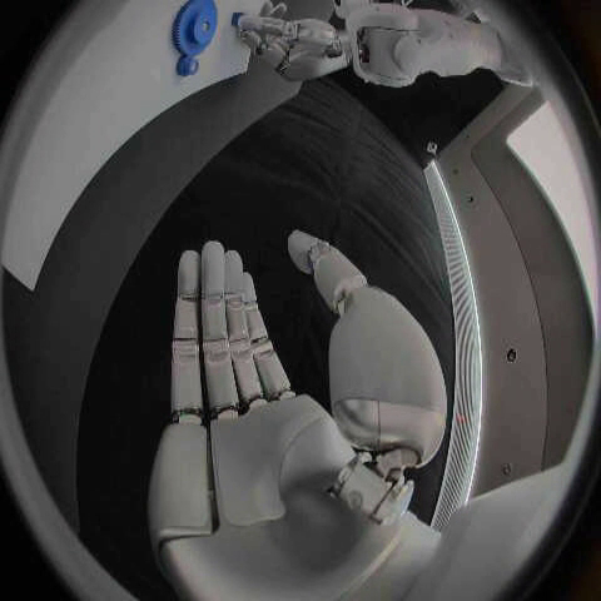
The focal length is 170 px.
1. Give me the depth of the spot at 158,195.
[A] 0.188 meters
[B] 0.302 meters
A
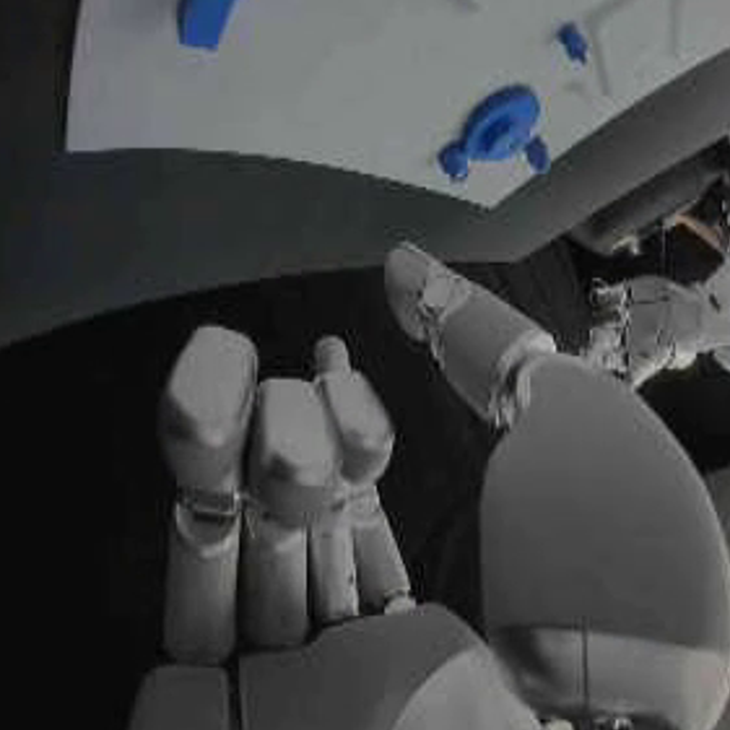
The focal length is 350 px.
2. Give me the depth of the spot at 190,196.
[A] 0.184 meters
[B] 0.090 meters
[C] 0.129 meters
A
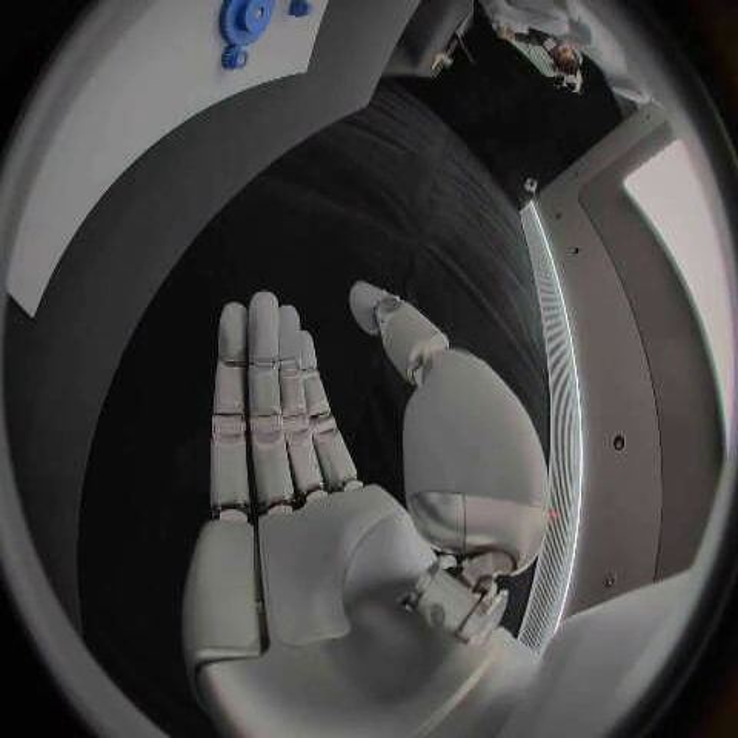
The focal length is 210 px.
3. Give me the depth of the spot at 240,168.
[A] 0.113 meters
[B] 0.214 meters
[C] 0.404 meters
B
